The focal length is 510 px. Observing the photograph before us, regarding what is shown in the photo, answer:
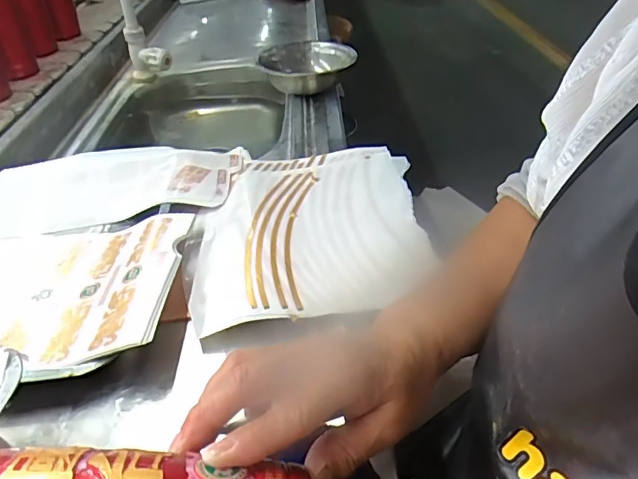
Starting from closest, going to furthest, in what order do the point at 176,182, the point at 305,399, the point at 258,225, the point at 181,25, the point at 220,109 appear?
the point at 305,399, the point at 258,225, the point at 176,182, the point at 220,109, the point at 181,25

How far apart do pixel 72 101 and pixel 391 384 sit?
2.874 ft

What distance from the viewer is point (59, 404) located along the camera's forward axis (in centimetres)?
39.8

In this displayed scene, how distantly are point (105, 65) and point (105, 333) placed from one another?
897 millimetres

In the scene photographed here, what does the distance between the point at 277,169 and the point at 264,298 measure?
0.238m

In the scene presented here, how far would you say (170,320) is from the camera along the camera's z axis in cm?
44.9

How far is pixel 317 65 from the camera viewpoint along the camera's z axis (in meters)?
0.864

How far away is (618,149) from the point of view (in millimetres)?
228

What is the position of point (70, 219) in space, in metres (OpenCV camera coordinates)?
(-0.287, -0.023, 0.590)

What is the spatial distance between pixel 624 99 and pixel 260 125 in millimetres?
725

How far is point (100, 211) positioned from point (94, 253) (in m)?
0.092

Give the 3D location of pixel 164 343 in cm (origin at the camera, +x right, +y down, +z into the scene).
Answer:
(-13.1, 8.8, 43.3)

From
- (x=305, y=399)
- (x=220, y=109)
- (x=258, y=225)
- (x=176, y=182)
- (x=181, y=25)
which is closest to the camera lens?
(x=305, y=399)

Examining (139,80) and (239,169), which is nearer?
(239,169)

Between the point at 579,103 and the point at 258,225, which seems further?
the point at 258,225

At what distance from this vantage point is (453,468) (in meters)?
0.400

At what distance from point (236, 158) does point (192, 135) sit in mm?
347

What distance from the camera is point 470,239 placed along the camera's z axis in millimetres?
394

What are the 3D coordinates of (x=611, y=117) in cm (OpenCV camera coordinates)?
(13.8, -5.8, 24.1)

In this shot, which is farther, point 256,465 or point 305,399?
point 305,399

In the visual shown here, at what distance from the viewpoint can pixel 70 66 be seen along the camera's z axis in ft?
3.472

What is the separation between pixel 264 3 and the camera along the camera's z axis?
5.258ft

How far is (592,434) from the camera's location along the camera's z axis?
0.647 feet
